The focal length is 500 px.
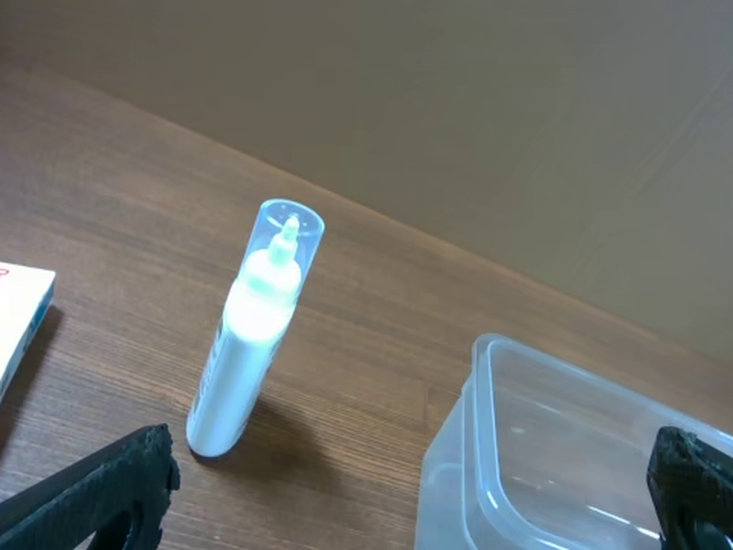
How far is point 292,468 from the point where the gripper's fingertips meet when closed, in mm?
206

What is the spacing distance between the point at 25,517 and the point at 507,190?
0.564m

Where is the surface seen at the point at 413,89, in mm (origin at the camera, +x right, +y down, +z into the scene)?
(51, -200, 532)

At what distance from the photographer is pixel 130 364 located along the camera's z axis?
11.75 inches

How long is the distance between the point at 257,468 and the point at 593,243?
487 mm

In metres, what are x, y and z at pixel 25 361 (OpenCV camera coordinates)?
(-0.178, 0.045, 0.276)

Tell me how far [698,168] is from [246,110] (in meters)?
0.516

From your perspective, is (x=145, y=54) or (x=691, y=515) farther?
(x=145, y=54)

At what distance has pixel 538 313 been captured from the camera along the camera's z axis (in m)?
0.556

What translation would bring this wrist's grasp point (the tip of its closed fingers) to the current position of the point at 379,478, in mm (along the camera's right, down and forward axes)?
(0, 88, 201)

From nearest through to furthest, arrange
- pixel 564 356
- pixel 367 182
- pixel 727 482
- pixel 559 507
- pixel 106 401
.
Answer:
pixel 727 482 < pixel 106 401 < pixel 559 507 < pixel 564 356 < pixel 367 182

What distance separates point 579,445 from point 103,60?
601mm

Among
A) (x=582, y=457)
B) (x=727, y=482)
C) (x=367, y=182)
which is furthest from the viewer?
(x=367, y=182)

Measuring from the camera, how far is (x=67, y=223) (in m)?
0.379

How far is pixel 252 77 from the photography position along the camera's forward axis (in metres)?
0.550

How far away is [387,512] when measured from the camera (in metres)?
0.279

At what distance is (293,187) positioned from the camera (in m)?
0.579

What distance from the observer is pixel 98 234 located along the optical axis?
0.383m

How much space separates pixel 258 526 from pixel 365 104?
1.426 ft

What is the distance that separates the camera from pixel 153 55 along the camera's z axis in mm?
555

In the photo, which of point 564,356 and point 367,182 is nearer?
point 564,356

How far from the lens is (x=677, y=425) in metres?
0.276

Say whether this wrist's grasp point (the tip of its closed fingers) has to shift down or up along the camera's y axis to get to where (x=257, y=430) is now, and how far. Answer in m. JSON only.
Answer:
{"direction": "down", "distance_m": 0.055}

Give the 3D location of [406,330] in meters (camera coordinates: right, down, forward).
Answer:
(0.036, 0.049, 0.433)

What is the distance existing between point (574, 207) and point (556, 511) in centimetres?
36.8

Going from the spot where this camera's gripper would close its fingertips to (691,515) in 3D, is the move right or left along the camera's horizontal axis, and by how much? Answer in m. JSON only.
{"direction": "right", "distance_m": 0.046}

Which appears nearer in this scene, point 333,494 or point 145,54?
point 333,494
